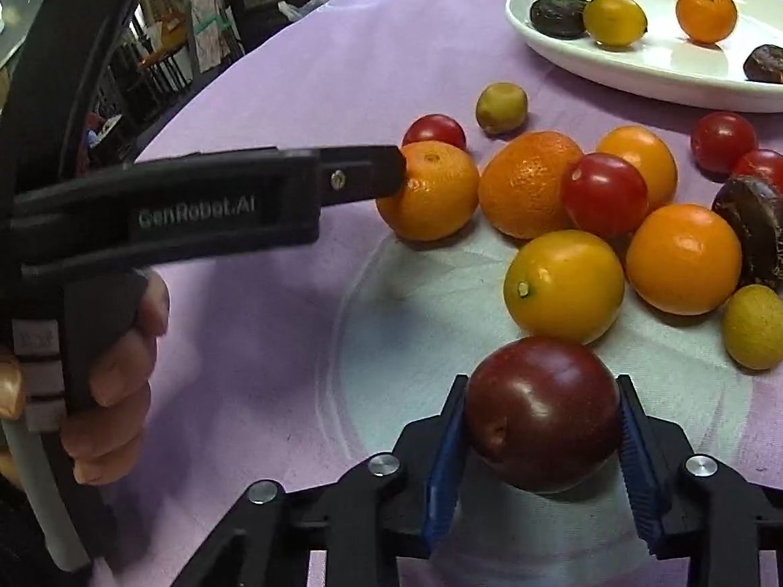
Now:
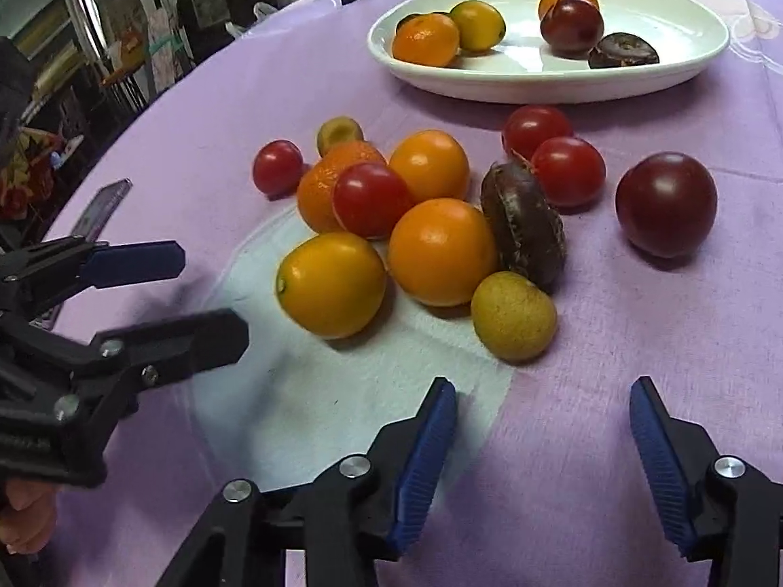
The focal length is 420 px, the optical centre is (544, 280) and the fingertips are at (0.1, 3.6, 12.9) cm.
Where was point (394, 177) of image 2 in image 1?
[634, 175]
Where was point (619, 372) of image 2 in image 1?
out of view
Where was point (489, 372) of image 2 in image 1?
[731, 381]
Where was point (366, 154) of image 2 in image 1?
[567, 143]
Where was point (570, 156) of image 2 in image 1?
[773, 170]
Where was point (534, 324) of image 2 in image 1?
out of view
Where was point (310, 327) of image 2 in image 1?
[548, 334]
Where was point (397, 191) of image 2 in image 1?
[641, 190]
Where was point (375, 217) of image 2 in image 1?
[616, 217]
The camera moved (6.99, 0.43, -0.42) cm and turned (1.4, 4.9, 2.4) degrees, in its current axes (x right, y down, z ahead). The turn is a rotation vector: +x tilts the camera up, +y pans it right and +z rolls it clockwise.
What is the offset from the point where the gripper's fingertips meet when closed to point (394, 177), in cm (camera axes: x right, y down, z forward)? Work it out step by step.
Match in image 1: (634, 175)
Lens distortion: too large to triangulate
Depth by eye: about 13.8 cm
Right of the camera: about -5.3 cm
Down from the camera: about -3.7 cm
Offset = (right, down, depth) - fingertips = (-5.3, -3.7, 13.8) - (0.1, 3.6, 12.9) = (-5.4, -7.3, 0.9) cm
Between the fingers? no
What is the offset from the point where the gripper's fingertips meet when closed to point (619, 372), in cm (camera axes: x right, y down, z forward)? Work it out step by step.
Match in image 1: out of view, so can't triangulate
Depth by eye: about 13.2 cm
Right of the camera = (x - centre x) * depth / focal length = (619 - 544) * 13.2 / 420 = 2.4 cm
Down from the camera = (y - centre y) * depth / focal length = (372 - 280) * 13.2 / 420 = 2.9 cm
Offset = (right, down, depth) - fingertips = (2.4, 2.9, 13.2) - (0.1, 3.6, 12.9) = (2.3, -0.7, 0.3) cm
Between the fingers? maybe
